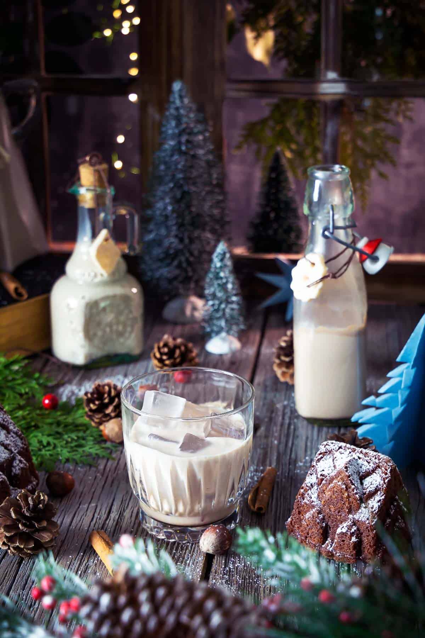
Q1. What's the camera's distance to the glass tumbler in cm? Digits only.
A1. 69.0

Q2. Grasp planning: width of the glass tumbler in cm? Digits only.
A2. 7.8

Q3. How wide is the swing-top glass bottle, so I know how far to open the claw in cm? Digits only.
A3. 5.3

